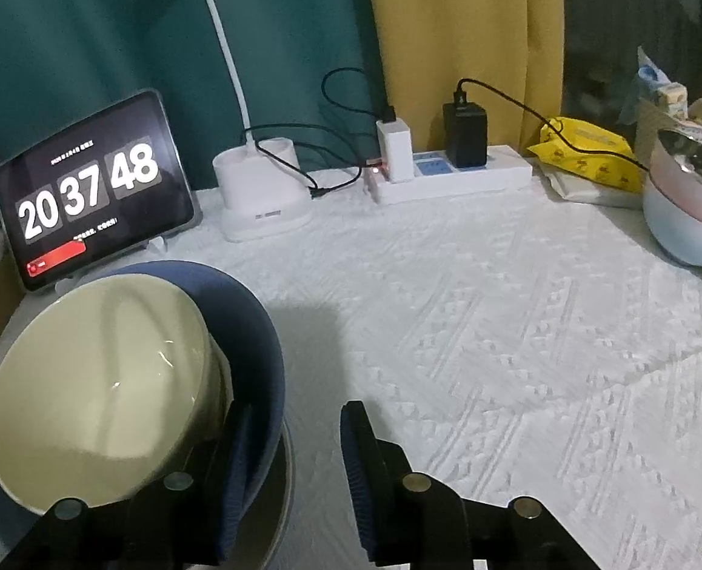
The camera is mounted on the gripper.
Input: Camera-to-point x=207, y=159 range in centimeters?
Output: Approx. 42.0 centimetres
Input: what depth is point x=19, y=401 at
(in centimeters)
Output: Approx. 11.8 centimetres
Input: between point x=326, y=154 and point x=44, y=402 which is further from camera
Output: Point x=326, y=154
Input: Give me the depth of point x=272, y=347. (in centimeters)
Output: Approx. 13.6 centimetres
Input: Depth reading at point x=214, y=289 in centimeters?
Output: Approx. 17.0 centimetres
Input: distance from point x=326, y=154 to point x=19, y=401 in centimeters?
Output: Approx. 40.9 centimetres
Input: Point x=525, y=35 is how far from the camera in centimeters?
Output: Approx. 31.0 centimetres
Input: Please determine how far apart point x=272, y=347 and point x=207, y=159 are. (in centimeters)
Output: Approx. 36.7 centimetres
